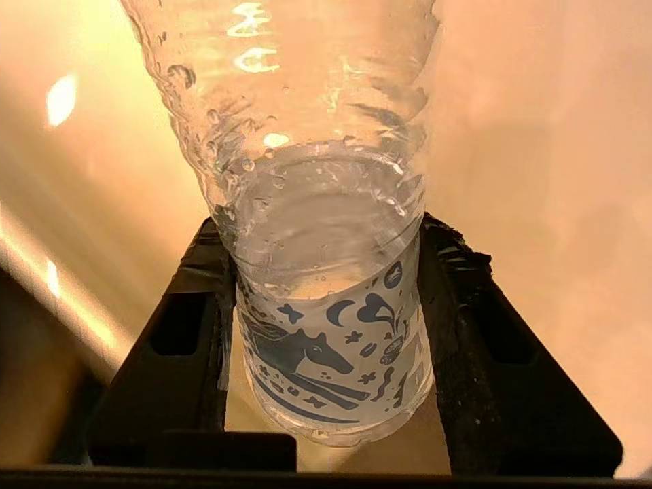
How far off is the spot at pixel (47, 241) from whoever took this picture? 281 millimeters
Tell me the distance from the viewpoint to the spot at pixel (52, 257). 273 millimeters
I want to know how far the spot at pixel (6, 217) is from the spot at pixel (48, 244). 30 millimeters
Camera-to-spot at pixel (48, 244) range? 280 millimeters
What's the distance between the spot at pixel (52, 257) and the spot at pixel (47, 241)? 16 millimeters
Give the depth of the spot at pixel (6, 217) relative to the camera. 261 millimeters
